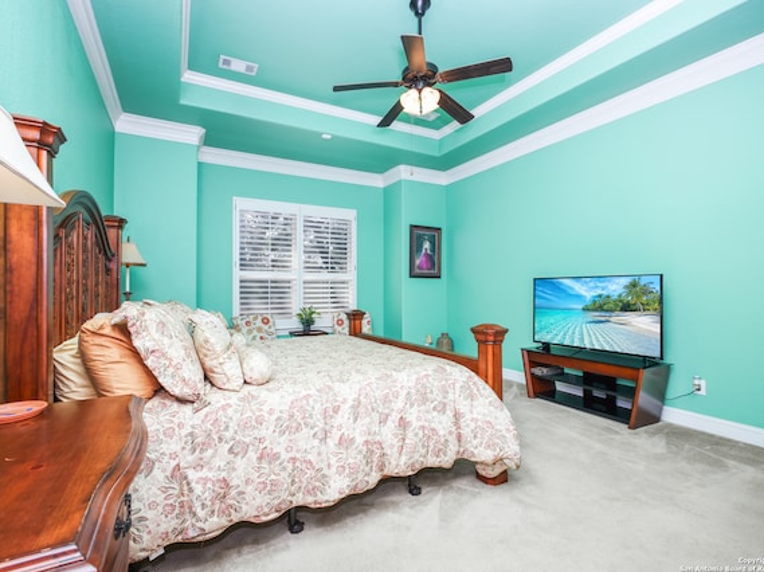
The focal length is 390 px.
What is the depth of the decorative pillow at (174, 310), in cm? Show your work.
Endpoints: (143, 299), (192, 327)
Actual size ≈ 32.4 cm
Size in pixels = √((192 - 143)² + (327 - 299)²) = 56 px
Distance = focal length · actual size / size in pixels = 390 · 32.4 / 56 = 225.6 cm
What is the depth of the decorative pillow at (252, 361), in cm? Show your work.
Endpoints: (239, 332), (254, 385)
Actual size ≈ 26.7 cm
Size in pixels = √((254 - 239)² + (385 - 332)²) = 55 px
Distance = focal length · actual size / size in pixels = 390 · 26.7 / 55 = 189.3 cm
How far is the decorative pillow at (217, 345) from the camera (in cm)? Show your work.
Endpoints: (200, 309), (231, 391)
Actual size ≈ 40.1 cm
Size in pixels = √((231 - 200)² + (391 - 309)²) = 88 px
Distance = focal length · actual size / size in pixels = 390 · 40.1 / 88 = 177.7 cm
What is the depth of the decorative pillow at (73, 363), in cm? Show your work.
Endpoints: (64, 341), (82, 400)
Actual size ≈ 24.2 cm
Size in pixels = √((82 - 64)² + (400 - 341)²) = 62 px
Distance = focal length · actual size / size in pixels = 390 · 24.2 / 62 = 152.2 cm
